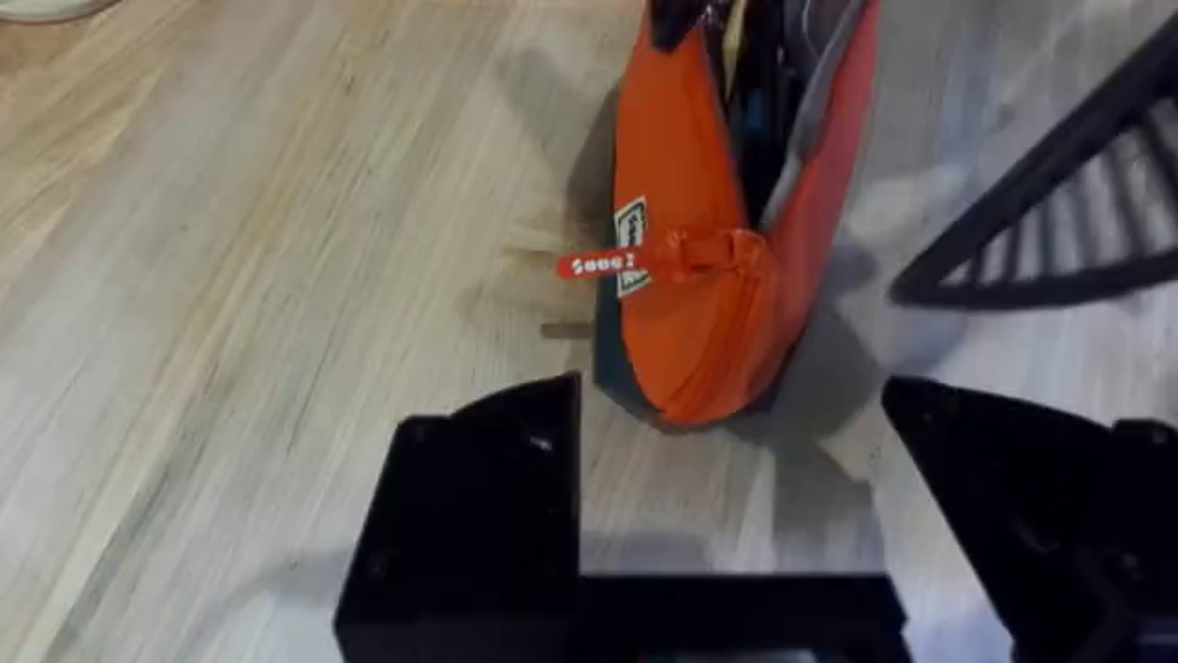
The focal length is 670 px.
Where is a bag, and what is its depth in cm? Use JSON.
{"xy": [709, 111], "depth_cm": 22.4}
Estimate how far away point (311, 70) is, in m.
0.325
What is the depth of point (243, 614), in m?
0.247
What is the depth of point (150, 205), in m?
0.295
